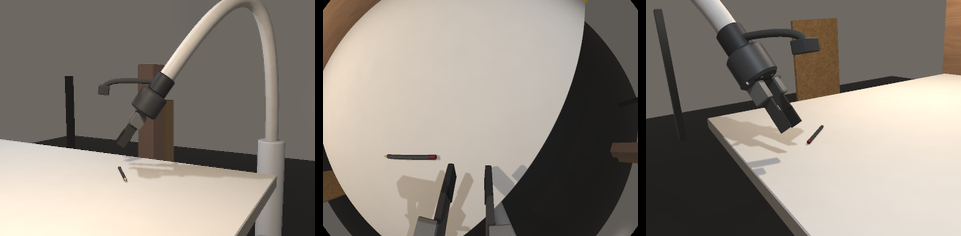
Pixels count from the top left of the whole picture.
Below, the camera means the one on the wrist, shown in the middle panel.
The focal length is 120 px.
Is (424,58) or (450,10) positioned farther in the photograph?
(450,10)

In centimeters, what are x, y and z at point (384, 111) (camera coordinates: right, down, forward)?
(-19.1, -1.3, 18.2)

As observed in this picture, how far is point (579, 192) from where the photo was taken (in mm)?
1038

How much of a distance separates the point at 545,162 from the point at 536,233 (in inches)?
43.66

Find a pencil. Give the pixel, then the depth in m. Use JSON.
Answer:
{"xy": [411, 156], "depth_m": 0.167}

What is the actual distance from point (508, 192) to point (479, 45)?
282 mm

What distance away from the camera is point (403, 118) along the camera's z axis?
0.599 ft

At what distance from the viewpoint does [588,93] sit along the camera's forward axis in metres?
1.246

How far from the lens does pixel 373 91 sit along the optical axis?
0.186 m

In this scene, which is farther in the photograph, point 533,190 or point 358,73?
point 533,190

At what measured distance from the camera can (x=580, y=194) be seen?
40.59 inches

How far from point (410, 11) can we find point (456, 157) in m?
0.455

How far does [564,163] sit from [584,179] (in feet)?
1.935

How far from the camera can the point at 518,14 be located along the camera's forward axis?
9.25 inches

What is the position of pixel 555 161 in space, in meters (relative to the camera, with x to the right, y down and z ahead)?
(0.848, 0.495, 1.088)

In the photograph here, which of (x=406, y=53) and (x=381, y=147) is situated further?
(x=406, y=53)

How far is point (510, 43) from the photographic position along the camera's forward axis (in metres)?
0.215

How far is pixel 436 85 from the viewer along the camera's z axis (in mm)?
193
